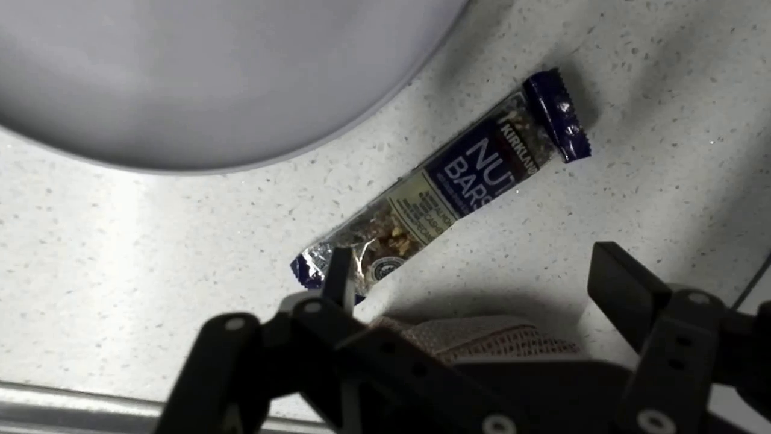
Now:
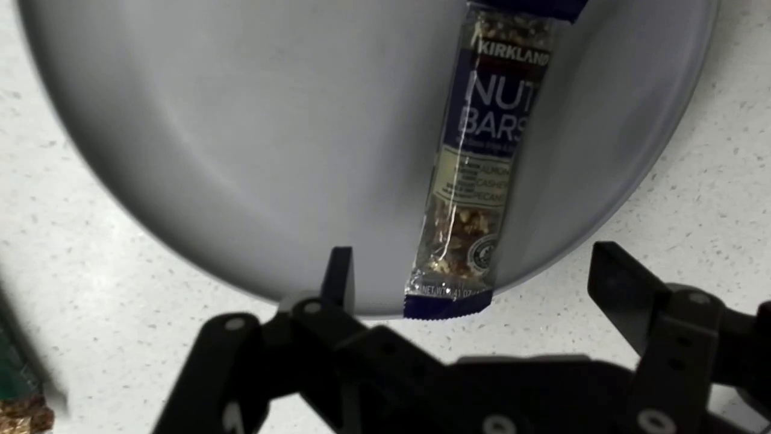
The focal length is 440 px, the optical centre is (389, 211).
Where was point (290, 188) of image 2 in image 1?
[88, 23]
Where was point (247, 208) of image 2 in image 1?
[46, 54]
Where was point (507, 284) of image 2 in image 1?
[368, 110]
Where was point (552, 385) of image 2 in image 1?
on the gripper
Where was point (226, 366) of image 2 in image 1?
on the gripper
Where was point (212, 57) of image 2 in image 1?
out of view
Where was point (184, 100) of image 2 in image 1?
out of view
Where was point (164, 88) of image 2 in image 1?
out of view
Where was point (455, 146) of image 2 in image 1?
moved
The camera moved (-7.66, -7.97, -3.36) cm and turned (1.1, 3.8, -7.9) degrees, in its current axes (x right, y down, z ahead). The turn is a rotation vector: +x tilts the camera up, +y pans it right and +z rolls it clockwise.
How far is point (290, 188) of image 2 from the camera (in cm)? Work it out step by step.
Same point in image 1: (88, 23)
Lens distortion: small
Without the rotation = (88, 23) rotated by (-1.1, -3.8, 7.9) degrees = (76, -19)
Shift in x = 76 - 290 = -214 px
Pixels from centre = 76 - 389 = -313 px
Depth = (focal length × move right - pixels from centre × move ahead) / shift = (440 × (-7.66) - (-313) × (-3.36)) / (-214) = (-3370.4 - 1051.68) / (-214) = -4422.08 / (-214) = 20.7 cm
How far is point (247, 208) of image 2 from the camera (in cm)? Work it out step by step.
Same point in image 1: (46, 54)
Lens distortion: small
Without the rotation = (46, 54) rotated by (-1.1, -3.8, 7.9) degrees = (26, 5)
Shift in x = 26 - 247 = -221 px
Pixels from centre = 26 - 389 = -363 px
Depth = (focal length × move right - pixels from centre × move ahead) / shift = (440 × (-7.66) - (-363) × (-3.36)) / (-221) = (-3370.4 - 1219.68) / (-221) = -4590.08 / (-221) = 20.8 cm
